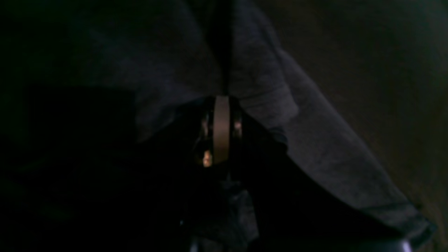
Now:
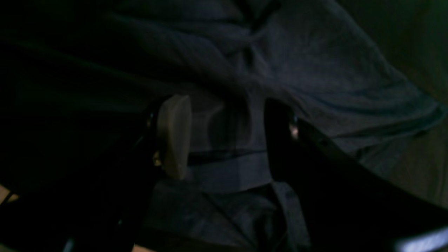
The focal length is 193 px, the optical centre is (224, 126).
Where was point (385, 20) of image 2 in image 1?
[396, 142]
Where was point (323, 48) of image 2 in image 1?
[333, 168]
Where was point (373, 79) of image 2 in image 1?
[376, 199]
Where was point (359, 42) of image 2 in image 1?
[369, 163]
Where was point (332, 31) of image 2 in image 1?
[344, 151]
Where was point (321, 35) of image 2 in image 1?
[333, 155]
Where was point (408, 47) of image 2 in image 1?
[413, 168]
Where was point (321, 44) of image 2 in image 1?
[332, 164]
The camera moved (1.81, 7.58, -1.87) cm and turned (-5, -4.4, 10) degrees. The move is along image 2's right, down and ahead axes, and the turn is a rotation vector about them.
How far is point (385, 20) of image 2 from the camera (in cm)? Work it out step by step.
In image 1: (396, 142)
Lens distortion: small
With the camera's turn undone = (396, 142) rotated by (5, 4.4, -10) degrees = (424, 92)
Shift in y = 92 - 20 = 72 px
Pixels from centre = 92 - 126 = -34 px
Depth = (focal length * move down - pixels from centre * move ahead) / shift = (193 * 7.58 - (-34) * (-1.87)) / 72 = (1462.94 - 63.58) / 72 = 1399.36 / 72 = 19.4 cm
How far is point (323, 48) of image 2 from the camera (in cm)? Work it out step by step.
In image 1: (333, 168)
Lens distortion: small
With the camera's turn undone = (333, 168) rotated by (5, 4.4, -10) degrees = (357, 131)
Shift in y = 131 - 48 = 83 px
Pixels from centre = 131 - 126 = 5 px
Depth = (focal length * move down - pixels from centre * move ahead) / shift = (193 * 7.58 - 5 * (-1.87)) / 83 = (1462.94 - (-9.35)) / 83 = 1472.29 / 83 = 17.7 cm
